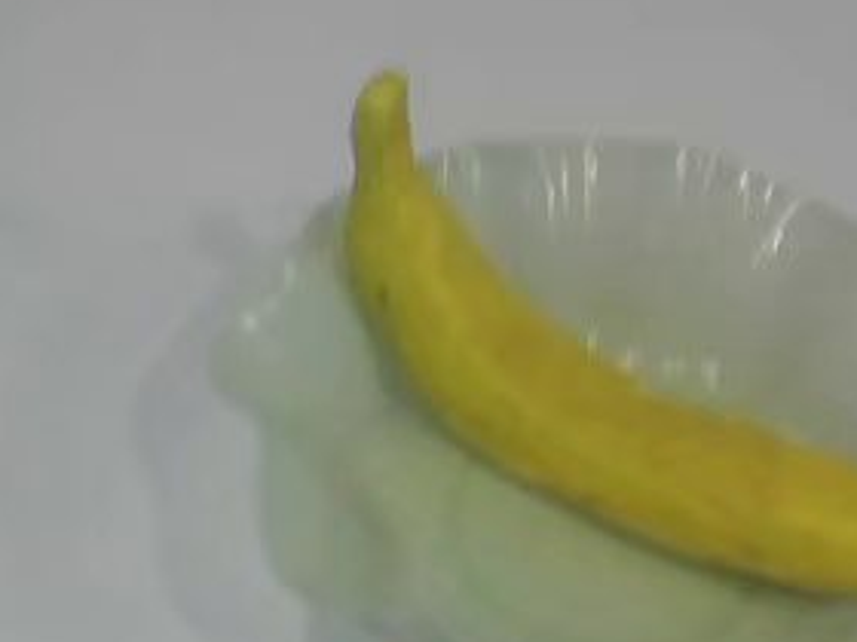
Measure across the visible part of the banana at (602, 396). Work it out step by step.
Real size ≈ 17.3 cm
Opposite edges: (353, 193), (841, 591)
Size in the image = √((841 − 353)² + (591 − 193)²) = 630 px
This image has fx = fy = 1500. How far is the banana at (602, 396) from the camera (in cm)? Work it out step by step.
Depth = focal length × real size / size in the image = 1500 × 17.3 / 630 = 41.2 cm
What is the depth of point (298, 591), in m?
0.405
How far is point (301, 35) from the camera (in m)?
0.588
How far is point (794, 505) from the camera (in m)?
0.403
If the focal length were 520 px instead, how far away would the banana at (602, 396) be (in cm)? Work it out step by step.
Depth = focal length × real size / size in the image = 520 × 17.3 / 630 = 14.3 cm
